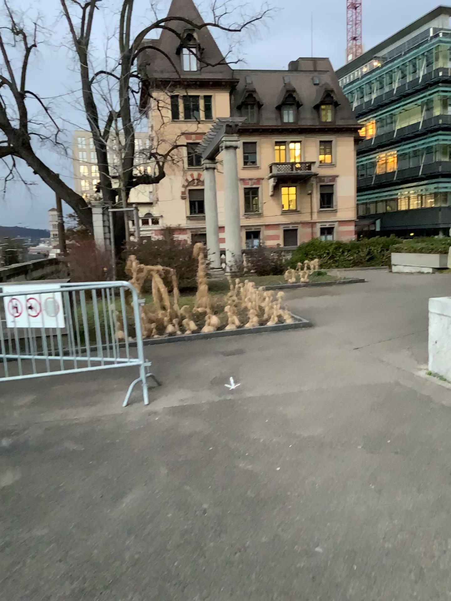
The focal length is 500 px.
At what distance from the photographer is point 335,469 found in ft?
9.94

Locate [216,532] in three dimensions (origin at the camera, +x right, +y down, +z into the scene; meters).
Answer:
(-0.04, 1.20, 2.50)

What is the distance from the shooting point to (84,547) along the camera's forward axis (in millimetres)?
2469

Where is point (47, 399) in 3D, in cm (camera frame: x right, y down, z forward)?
(-173, 103, 486)

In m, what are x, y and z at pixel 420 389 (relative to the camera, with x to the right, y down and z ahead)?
(1.71, 0.84, 4.35)

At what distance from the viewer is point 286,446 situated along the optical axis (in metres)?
3.42

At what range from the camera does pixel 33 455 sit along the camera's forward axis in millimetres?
3627

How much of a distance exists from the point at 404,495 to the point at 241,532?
92 centimetres

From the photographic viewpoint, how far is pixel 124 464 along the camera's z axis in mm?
3346

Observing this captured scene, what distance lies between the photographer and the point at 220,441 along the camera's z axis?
3602mm

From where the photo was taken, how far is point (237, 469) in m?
3.15

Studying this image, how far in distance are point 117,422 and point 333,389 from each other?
1923 mm

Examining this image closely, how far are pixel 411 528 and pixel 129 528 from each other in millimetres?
1415

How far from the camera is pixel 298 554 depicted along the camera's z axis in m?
2.28

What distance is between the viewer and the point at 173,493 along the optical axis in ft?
9.59
